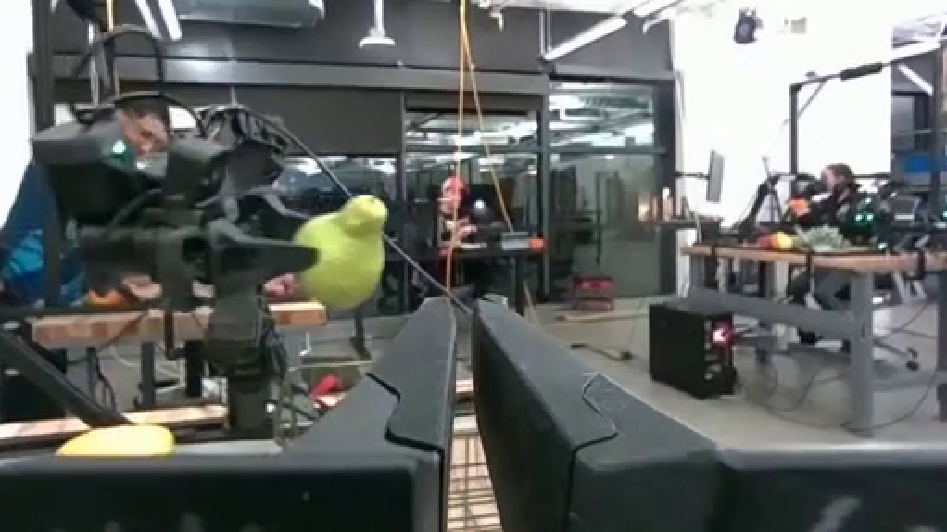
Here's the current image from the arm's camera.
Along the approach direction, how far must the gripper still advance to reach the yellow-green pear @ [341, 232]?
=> 34.0 cm.
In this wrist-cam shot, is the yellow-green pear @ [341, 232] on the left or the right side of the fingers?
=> Left.
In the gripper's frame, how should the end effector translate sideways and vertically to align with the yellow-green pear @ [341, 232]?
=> 6.8 cm to the left and 11.3 cm down.
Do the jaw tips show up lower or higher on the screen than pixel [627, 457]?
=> Higher.
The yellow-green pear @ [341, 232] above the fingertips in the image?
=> Yes.
